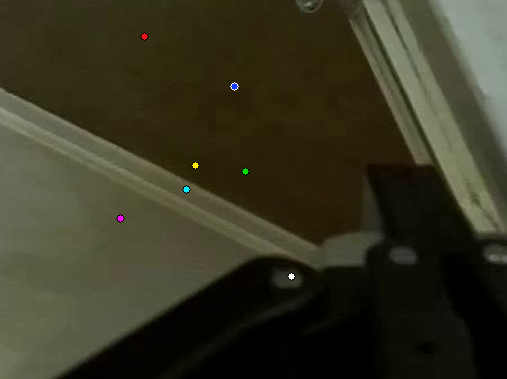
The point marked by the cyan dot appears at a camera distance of 111 cm.
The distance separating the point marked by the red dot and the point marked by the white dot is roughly 102 cm.
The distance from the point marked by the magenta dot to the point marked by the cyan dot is 18 cm.
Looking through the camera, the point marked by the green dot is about 113 cm away.
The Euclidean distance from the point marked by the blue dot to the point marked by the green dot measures 12 cm.
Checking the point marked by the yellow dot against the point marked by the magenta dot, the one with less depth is the point marked by the magenta dot.
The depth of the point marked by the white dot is 12 cm.
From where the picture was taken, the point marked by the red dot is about 111 cm away.
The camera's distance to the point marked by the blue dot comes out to 111 cm.
